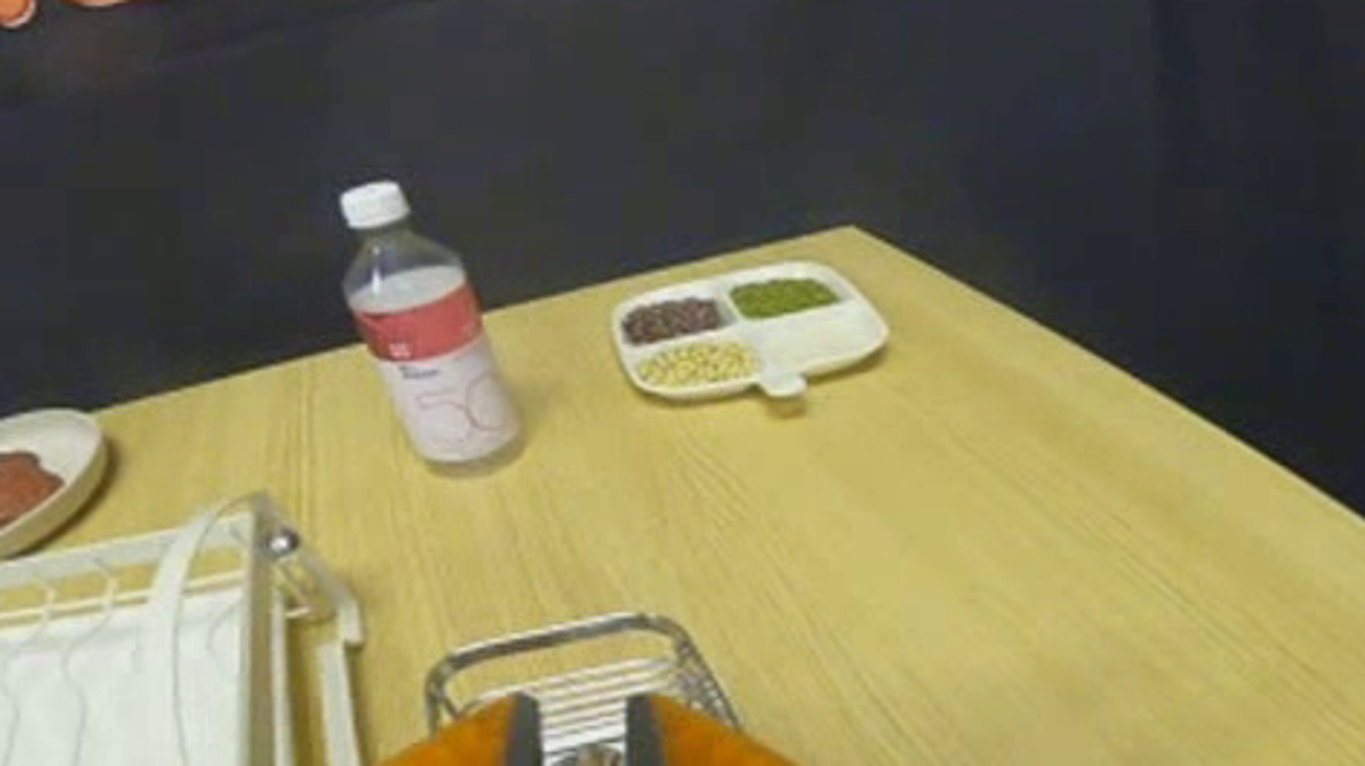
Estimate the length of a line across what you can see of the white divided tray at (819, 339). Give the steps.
Actual span ~ 16.5 cm
Edge pixels: (621, 359), (880, 313)
Span in the image = sqrt((880 - 621)**2 + (359 - 313)**2) = 263 px
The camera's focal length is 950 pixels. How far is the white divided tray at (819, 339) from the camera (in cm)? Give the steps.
Distance = focal length * actual span / span in the image = 950 * 16.5 / 263 = 59.6 cm
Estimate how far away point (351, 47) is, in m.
0.618
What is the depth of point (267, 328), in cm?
70.9
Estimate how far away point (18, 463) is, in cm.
58.5
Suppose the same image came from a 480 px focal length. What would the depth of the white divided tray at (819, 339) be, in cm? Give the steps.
Distance = focal length * actual span / span in the image = 480 * 16.5 / 263 = 30.1 cm
